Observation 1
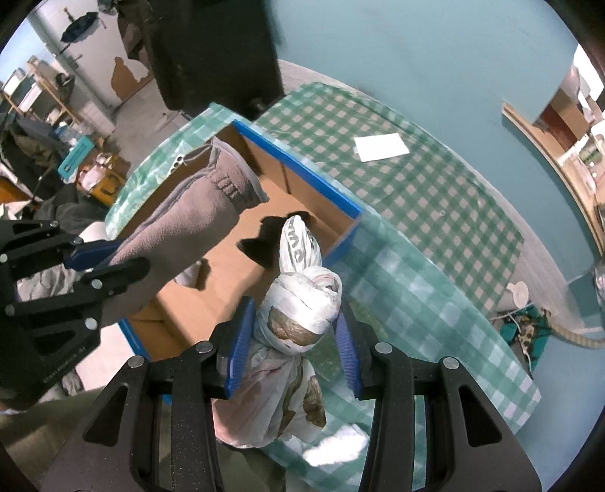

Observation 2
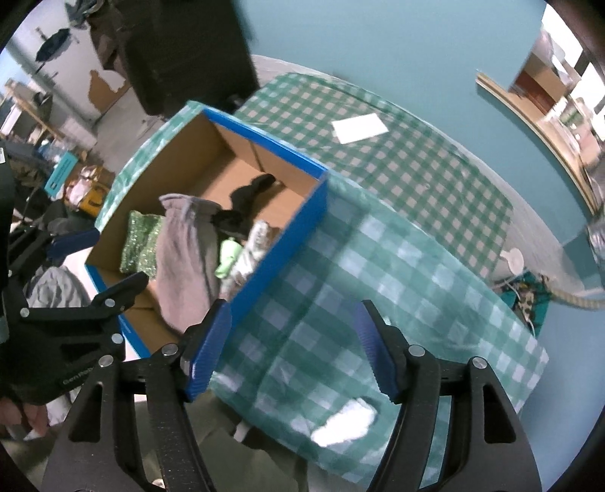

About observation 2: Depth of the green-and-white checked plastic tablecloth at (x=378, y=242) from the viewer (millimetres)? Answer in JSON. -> {"result_mm": 326}
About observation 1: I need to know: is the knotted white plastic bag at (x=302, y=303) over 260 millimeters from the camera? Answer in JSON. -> {"result": false}
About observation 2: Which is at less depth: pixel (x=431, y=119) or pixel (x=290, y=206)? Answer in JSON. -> {"result": "pixel (x=290, y=206)"}
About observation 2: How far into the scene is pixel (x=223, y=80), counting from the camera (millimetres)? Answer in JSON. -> {"result_mm": 929}
